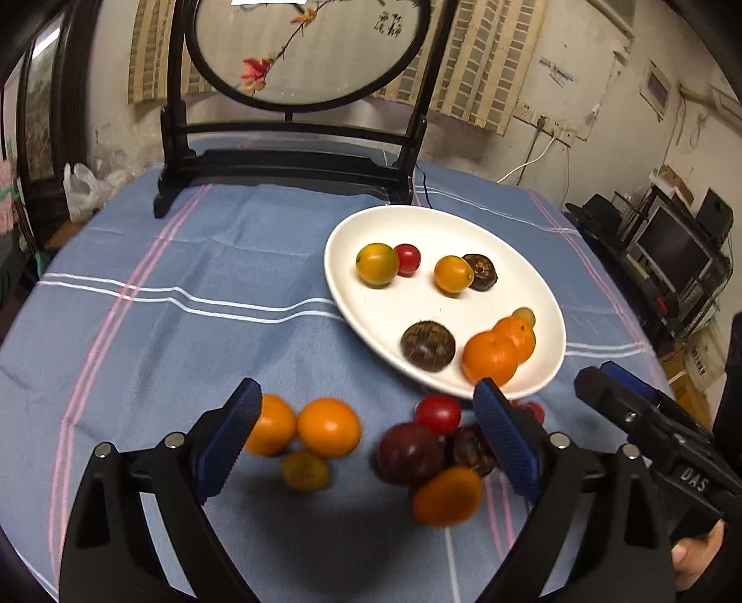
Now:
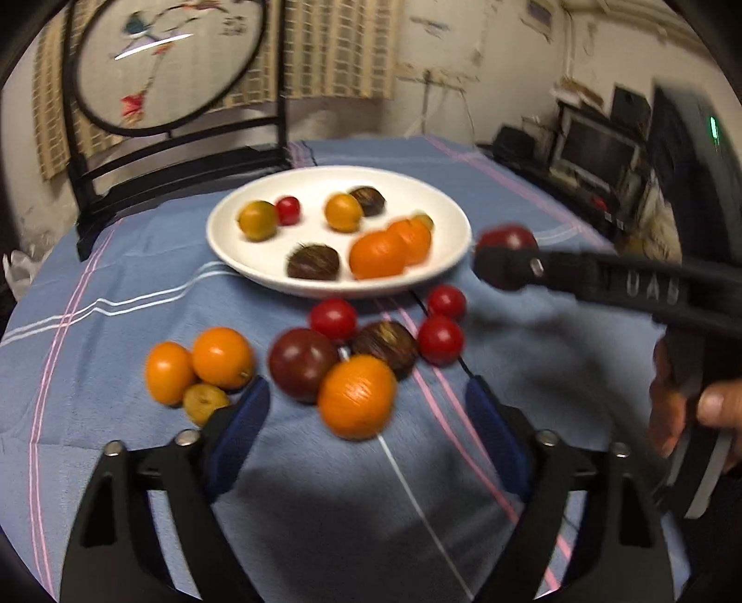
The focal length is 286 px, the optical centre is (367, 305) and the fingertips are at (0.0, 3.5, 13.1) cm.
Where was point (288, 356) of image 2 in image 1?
[407, 454]
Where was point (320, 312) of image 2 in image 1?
[430, 405]
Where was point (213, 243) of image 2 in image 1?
[328, 278]
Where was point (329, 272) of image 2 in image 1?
[444, 362]
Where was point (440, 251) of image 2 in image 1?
[538, 357]
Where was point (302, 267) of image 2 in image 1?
[422, 350]
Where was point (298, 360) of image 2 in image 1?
[415, 458]
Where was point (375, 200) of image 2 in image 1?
[489, 276]
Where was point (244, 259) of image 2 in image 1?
[356, 307]
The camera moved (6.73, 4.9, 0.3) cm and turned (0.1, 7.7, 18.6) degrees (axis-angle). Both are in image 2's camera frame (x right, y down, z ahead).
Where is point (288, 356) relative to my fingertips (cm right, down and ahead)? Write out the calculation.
Same point in image 1: (407, 454)
Lens distortion: too large to triangulate
Estimated depth ≈ 13.8 cm
Right of the camera ≈ -3.9 cm
Down from the camera ≈ 2.6 cm
From the fingertips = (right, down, depth) - fingertips = (-3.9, 2.6, 13.8) - (0.0, 3.5, 13.1) = (-3.9, -0.9, 0.7) cm
Would closing now pinch that exact spot? maybe
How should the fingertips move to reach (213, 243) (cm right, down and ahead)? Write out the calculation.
Same point in image 1: (328, 278)
Lens distortion: too large to triangulate
Estimated depth ≈ 20.0 cm
Right of the camera ≈ -12.3 cm
Down from the camera ≈ -4.9 cm
From the fingertips = (right, down, depth) - fingertips = (-12.3, -4.9, 20.0) - (0.0, 3.5, 13.1) = (-12.3, -8.4, 6.9) cm
Would closing now pinch that exact spot? no
